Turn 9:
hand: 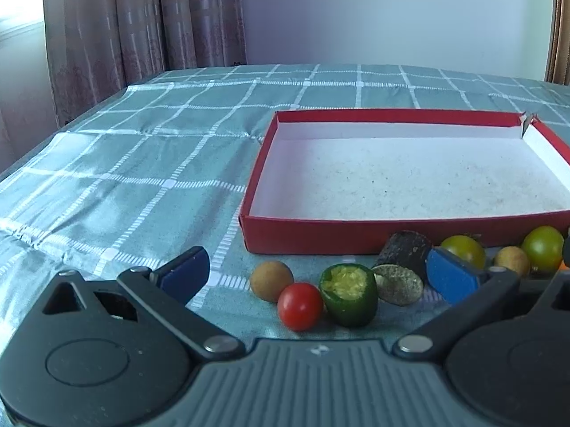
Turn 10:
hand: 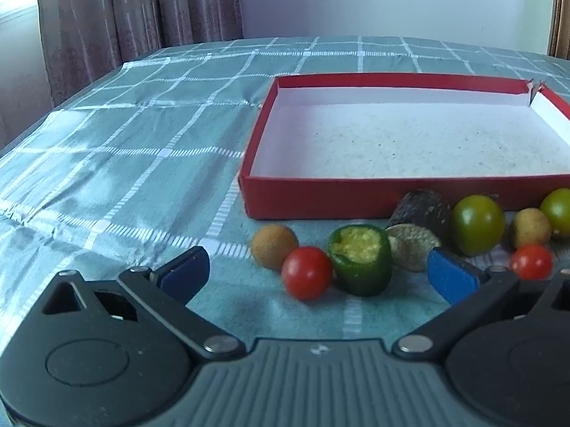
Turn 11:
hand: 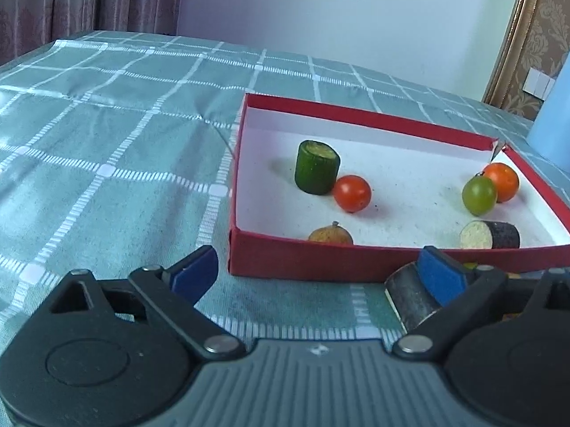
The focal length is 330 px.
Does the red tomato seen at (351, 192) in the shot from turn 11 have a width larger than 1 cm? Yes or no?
Yes
